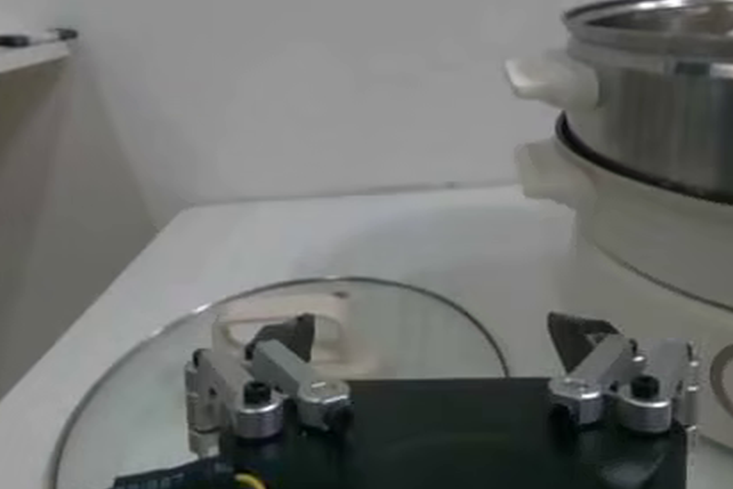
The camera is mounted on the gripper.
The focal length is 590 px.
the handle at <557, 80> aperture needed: 0.049 meters.
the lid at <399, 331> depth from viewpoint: 0.436 meters.
